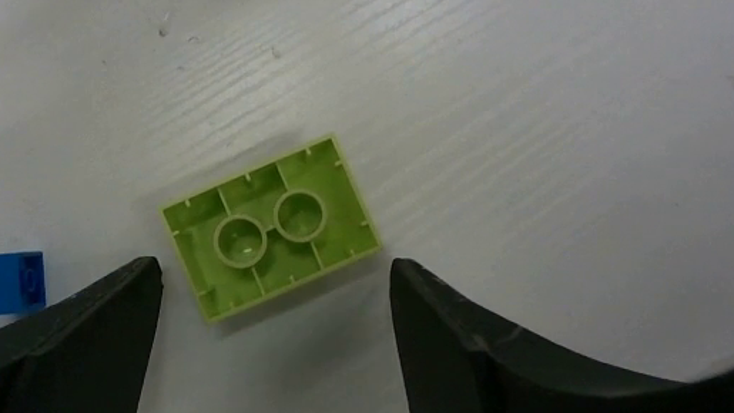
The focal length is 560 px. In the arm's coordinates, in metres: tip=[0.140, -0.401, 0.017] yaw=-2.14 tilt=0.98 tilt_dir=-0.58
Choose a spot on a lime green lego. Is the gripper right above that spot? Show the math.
Lime green lego: pixel (282, 224)
Where the gripper would land: (282, 270)
Error right in the image ~ 0.001 m
Error up in the image ~ 0.011 m
Image right, in the arm's axes = (cos(yaw), sin(yaw)) = (cos(-2.14), sin(-2.14)) = (-0.539, -0.842)
Image up, in the arm's axes = (-sin(yaw), cos(yaw)) = (0.842, -0.539)
Move = error right * image right + error up * image up = 0.001 * (-0.539, -0.842) + 0.011 * (0.842, -0.539) = (0.009, -0.007) m
Target = tip + move = (0.140, -0.401) + (0.009, -0.007) = (0.149, -0.408) m
Distance to move = sqrt(0.009**2 + (-0.007)**2) = 0.011 m
Lined up (within 0.02 m)? 0.011 < 0.02, so yes
